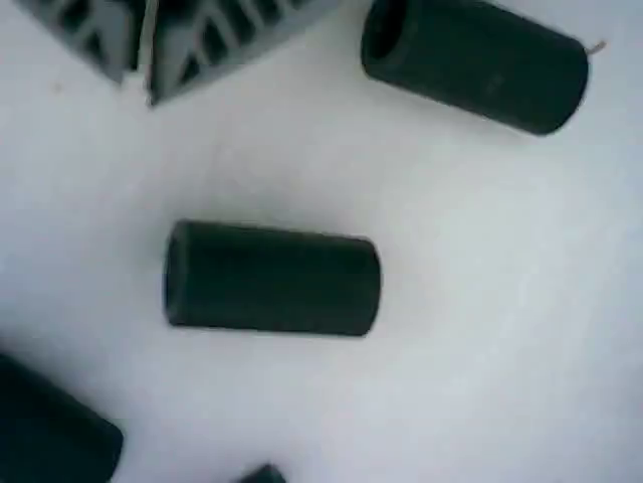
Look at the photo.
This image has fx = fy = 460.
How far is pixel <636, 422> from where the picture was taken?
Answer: About 14.3 centimetres.
